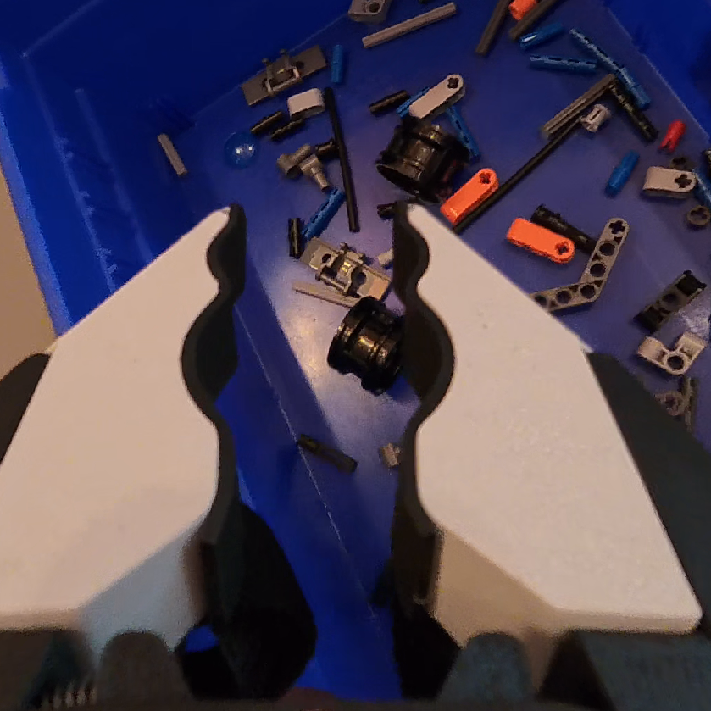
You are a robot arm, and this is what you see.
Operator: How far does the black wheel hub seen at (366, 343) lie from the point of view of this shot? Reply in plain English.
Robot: 0.232 m, roughly.
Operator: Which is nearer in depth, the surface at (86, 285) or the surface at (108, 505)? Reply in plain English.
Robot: The surface at (108, 505) is in front.
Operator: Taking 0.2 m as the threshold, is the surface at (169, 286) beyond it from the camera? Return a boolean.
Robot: False
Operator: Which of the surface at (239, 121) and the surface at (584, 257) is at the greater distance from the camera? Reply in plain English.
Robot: It's the surface at (239, 121).
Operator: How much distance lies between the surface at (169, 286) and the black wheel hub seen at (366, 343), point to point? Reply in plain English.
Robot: approx 0.132 m
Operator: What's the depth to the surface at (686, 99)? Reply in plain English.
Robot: Estimated at 0.235 m.
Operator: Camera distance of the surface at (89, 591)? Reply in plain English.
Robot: Close to 0.065 m.
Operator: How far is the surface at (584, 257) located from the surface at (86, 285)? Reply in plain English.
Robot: About 0.168 m, straight-line.
